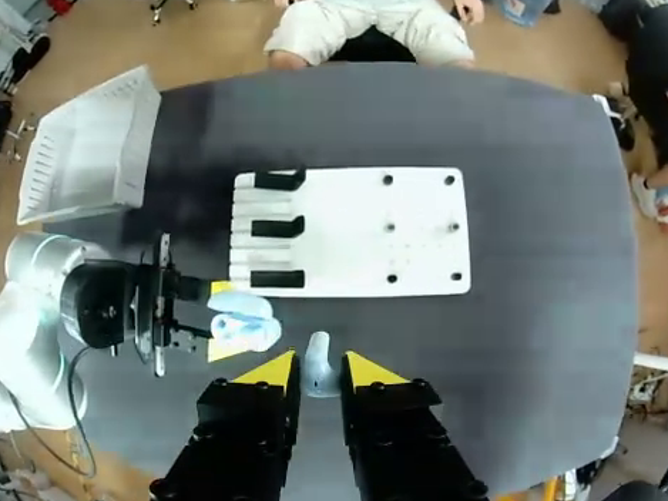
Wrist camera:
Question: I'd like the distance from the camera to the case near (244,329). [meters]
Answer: 0.206 m

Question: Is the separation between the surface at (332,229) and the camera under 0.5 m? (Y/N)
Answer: Y

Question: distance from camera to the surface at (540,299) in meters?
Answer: 0.335 m

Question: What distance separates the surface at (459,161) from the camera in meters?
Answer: 0.367 m

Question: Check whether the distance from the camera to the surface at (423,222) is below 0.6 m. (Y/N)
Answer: Y

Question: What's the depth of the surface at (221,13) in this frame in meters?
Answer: 1.356 m

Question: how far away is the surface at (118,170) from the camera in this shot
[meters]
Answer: 0.329 m

